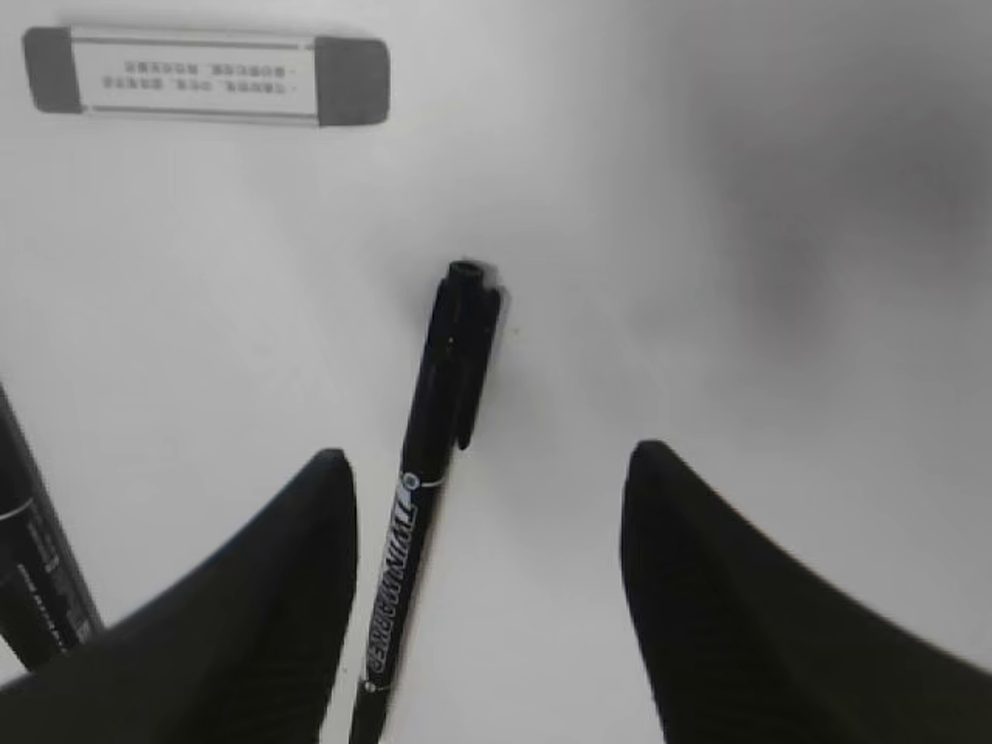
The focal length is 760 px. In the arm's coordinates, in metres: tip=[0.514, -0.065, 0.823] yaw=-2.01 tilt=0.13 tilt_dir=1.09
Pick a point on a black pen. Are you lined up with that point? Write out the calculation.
Black pen: at (467, 306)
Spot straight below the gripper: (517, 369)
Gap right in the picture ≈ -0.010 m
Gap up in the picture ≈ 0.017 m
Picture right, in the arm's axes = (cos(yaw), sin(yaw)) = (cos(-2.01), sin(-2.01)) = (-0.425, -0.905)
Picture up, in the arm's axes = (-sin(yaw), cos(yaw)) = (0.905, -0.425)
Move = gap right × picture right + gap up × picture up = -0.010 × (-0.425, -0.905) + 0.017 × (0.905, -0.425) = (0.020, 0.002) m
Target = tip + move = (0.514, -0.065) + (0.020, 0.002) = (0.534, -0.063) m
Distance to move = √(0.020² + 0.002²) = 0.02010 m
Lined up (within 0.02 m)? 0.02010 ≥ 0.02, so no
